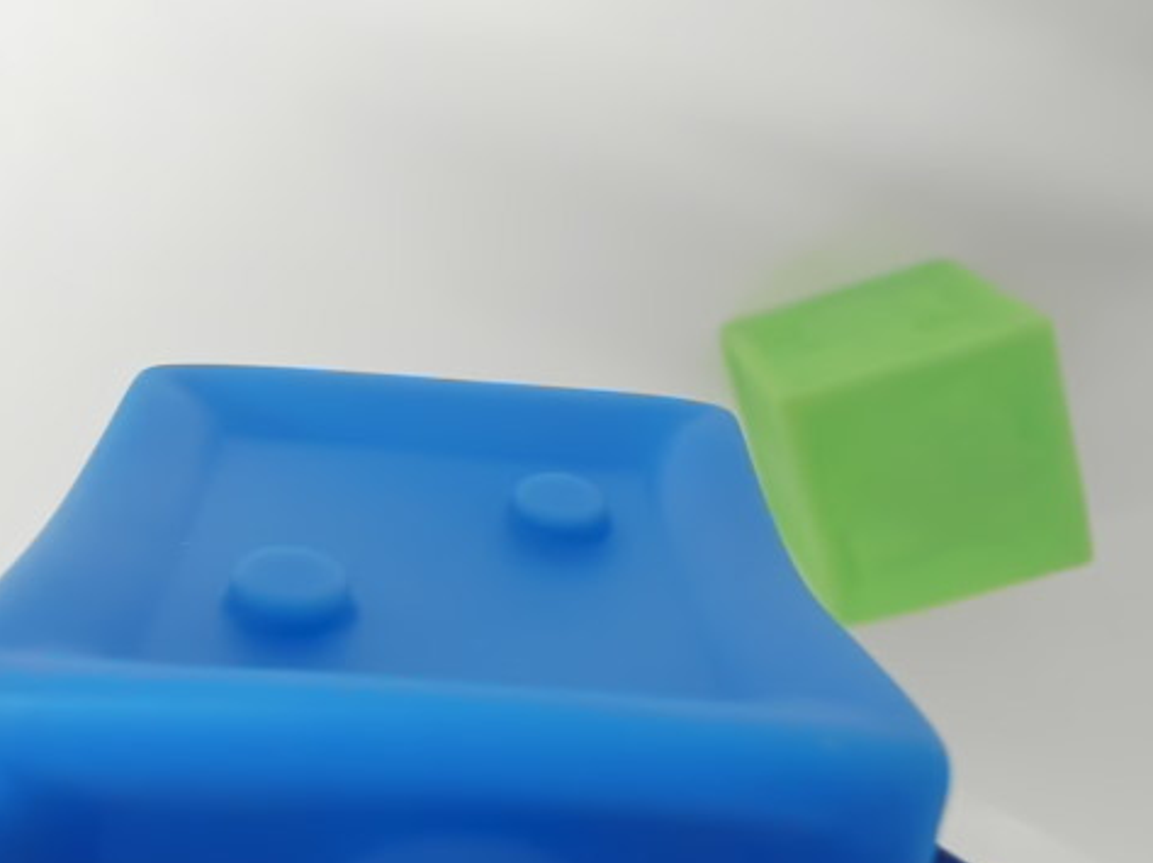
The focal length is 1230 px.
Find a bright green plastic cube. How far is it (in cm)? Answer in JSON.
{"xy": [901, 402], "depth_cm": 24.3}
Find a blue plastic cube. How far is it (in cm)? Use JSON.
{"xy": [254, 735], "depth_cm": 7.2}
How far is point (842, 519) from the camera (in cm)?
25.1
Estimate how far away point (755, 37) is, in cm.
27.1
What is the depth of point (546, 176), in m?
0.280
